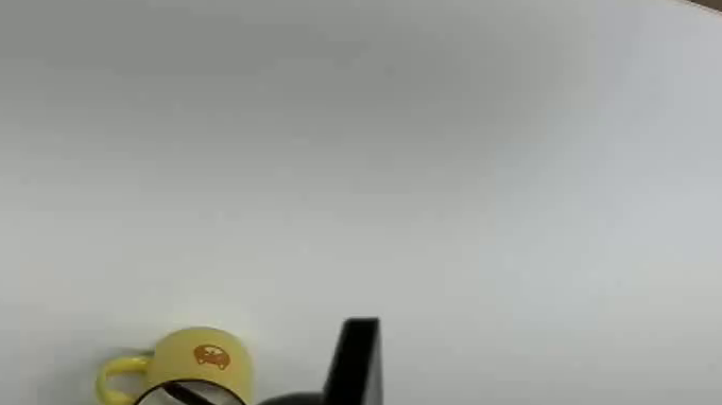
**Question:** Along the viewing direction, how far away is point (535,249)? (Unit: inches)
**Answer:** 26.6

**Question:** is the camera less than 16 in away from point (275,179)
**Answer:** nope

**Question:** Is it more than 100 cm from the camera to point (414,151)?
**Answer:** nope

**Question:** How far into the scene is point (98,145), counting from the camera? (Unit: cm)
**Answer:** 61.3

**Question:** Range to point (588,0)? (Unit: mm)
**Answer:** 589

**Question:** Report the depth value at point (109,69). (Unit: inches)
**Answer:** 23.2

